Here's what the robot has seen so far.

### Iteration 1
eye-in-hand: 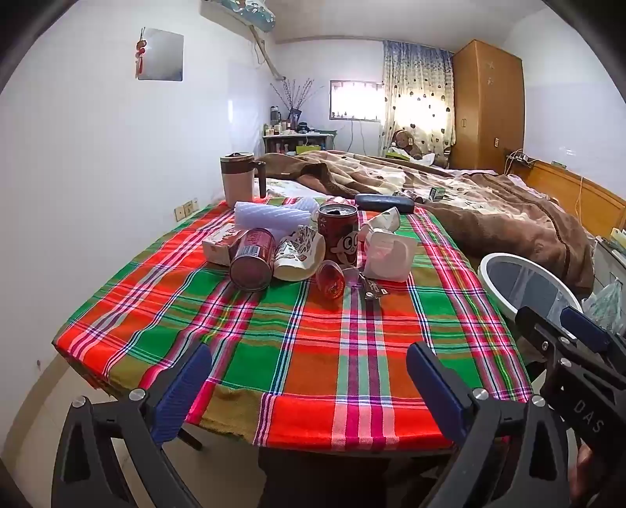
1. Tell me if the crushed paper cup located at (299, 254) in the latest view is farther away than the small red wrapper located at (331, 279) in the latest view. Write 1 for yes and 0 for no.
1
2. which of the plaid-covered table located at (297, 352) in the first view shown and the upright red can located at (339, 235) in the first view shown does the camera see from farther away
The upright red can

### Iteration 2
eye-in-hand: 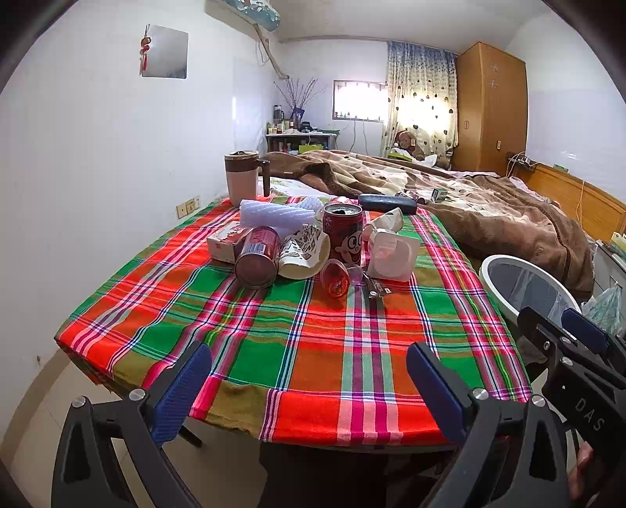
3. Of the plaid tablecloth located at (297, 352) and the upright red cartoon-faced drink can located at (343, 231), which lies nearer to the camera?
The plaid tablecloth
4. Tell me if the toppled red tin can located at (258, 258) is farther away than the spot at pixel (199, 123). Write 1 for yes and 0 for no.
0
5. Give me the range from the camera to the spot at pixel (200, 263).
0.328 m

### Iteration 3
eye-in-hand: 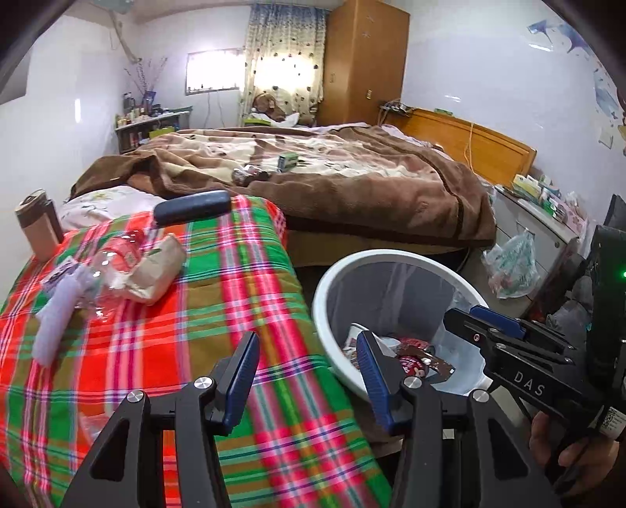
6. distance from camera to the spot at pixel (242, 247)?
0.310 m
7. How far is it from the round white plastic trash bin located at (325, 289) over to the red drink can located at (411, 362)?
0.158 m
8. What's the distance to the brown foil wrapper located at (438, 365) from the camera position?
0.274 m

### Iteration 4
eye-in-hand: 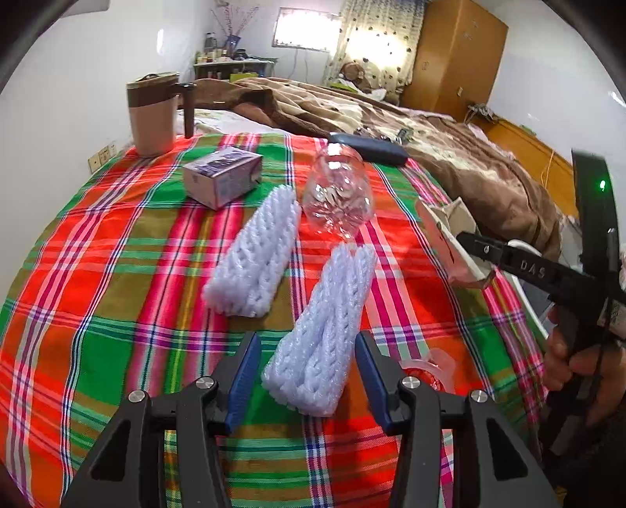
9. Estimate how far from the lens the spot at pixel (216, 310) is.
0.139 m
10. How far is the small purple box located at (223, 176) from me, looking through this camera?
0.189 m
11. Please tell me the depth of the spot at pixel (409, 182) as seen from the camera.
0.321 m

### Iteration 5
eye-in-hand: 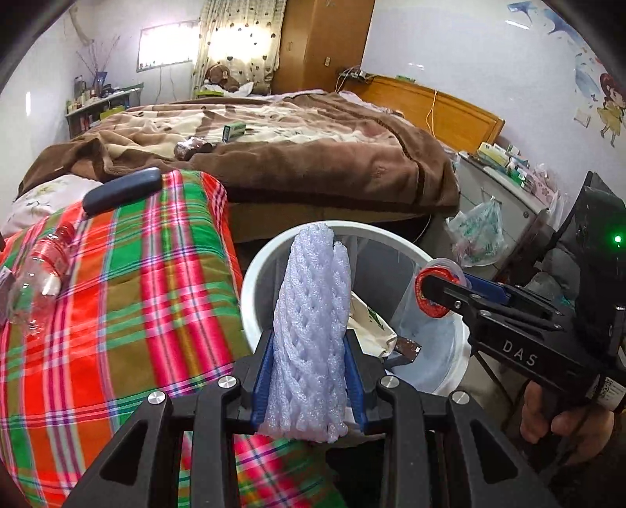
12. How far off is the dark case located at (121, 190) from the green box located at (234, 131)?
0.523 m
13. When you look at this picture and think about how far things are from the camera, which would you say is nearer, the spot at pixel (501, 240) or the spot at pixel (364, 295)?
The spot at pixel (364, 295)
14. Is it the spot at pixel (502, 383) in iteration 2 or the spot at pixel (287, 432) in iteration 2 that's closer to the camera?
The spot at pixel (287, 432) in iteration 2

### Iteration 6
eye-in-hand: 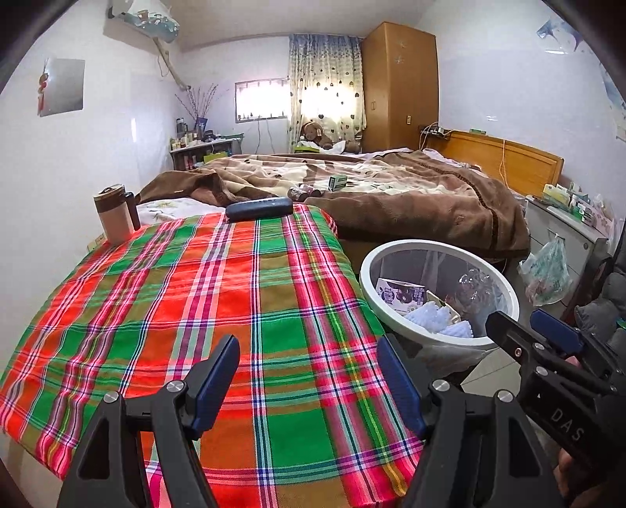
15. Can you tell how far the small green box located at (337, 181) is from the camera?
0.903 m
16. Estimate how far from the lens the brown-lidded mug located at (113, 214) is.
0.390 m
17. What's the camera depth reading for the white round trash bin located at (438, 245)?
0.373 m
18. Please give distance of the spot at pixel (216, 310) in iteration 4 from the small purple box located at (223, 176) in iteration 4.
0.120 m
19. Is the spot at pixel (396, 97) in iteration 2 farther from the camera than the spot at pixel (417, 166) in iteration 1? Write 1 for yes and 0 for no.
1
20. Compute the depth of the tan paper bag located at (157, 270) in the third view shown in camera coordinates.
0.219 m
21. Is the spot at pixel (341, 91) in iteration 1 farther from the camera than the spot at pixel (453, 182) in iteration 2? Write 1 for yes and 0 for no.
1
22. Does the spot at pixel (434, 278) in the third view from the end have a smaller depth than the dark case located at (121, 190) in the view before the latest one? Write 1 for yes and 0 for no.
1
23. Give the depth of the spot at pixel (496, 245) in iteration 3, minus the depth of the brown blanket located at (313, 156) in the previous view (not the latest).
0.148 m
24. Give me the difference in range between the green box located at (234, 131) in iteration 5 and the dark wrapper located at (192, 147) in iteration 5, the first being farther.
0.098 m
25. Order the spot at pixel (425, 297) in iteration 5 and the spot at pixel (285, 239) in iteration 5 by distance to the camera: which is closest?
The spot at pixel (425, 297) in iteration 5
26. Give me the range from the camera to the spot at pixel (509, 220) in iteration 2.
0.708 m
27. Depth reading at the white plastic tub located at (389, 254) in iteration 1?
0.280 m
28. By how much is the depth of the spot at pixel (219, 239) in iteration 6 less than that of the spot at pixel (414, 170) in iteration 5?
0.331 m
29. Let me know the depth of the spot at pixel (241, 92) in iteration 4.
0.639 m
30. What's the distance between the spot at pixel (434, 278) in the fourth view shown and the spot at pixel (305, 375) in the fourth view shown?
0.152 m
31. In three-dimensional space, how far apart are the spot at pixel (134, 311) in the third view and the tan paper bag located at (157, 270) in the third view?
0.057 m
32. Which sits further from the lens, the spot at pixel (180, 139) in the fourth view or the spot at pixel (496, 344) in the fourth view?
The spot at pixel (180, 139) in the fourth view
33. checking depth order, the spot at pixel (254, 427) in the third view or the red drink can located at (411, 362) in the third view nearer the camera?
The spot at pixel (254, 427) in the third view
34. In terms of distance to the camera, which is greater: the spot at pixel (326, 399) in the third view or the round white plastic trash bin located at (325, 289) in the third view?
The round white plastic trash bin located at (325, 289) in the third view
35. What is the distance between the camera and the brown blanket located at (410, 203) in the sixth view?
0.725 m
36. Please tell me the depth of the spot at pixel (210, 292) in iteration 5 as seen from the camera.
0.197 m
